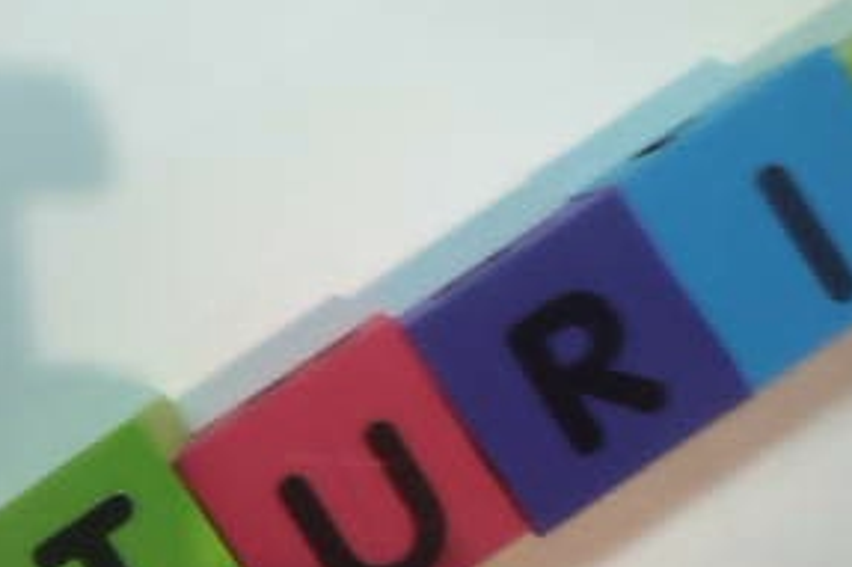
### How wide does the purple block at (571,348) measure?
0.048 m

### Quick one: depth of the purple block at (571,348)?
0.261 m

